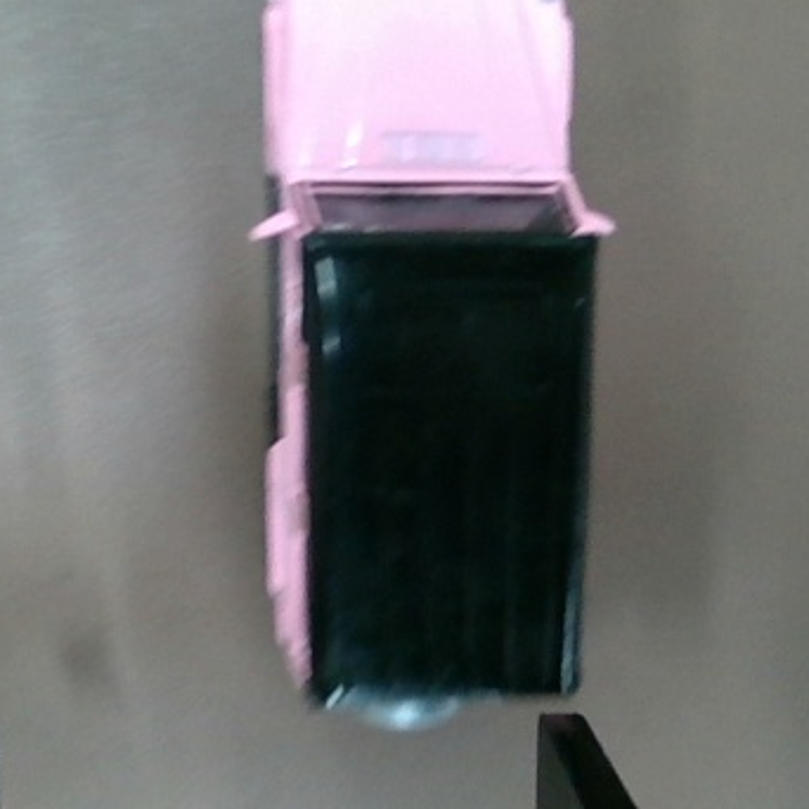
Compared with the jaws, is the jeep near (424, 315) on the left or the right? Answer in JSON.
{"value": "right"}
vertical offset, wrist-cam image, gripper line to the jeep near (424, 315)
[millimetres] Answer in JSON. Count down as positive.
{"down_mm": -75}
